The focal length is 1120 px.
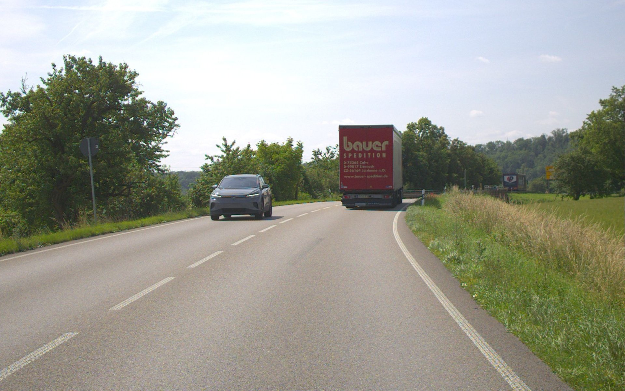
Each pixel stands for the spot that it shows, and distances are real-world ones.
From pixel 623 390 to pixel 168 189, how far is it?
192 feet

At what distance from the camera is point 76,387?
795 cm

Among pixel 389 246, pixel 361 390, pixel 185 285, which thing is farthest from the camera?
pixel 389 246

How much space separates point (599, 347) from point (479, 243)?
13.5m

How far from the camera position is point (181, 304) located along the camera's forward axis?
1303cm

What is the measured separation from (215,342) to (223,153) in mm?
64246

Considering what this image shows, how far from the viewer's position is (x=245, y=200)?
132ft

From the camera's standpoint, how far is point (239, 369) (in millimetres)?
8605

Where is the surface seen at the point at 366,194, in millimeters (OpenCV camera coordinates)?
(2569, 150, 51343)

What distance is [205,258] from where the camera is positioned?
1994 cm

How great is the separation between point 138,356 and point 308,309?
351cm

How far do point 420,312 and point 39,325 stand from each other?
13.6ft

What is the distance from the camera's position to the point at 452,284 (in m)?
15.6

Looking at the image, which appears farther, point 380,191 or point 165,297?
point 380,191

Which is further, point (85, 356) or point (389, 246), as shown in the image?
point (389, 246)

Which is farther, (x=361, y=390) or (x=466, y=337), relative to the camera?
(x=466, y=337)

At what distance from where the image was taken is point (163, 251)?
2218 centimetres

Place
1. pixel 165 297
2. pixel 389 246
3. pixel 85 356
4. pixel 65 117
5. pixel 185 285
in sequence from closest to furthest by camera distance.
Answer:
pixel 85 356
pixel 165 297
pixel 185 285
pixel 389 246
pixel 65 117

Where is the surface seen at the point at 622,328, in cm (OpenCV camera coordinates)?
(267, 116, 952)

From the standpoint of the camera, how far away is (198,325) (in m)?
11.2

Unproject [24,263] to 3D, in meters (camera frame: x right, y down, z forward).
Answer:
(-4.90, 1.23, 19.13)

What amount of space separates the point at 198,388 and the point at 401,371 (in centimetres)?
165

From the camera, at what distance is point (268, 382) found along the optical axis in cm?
819
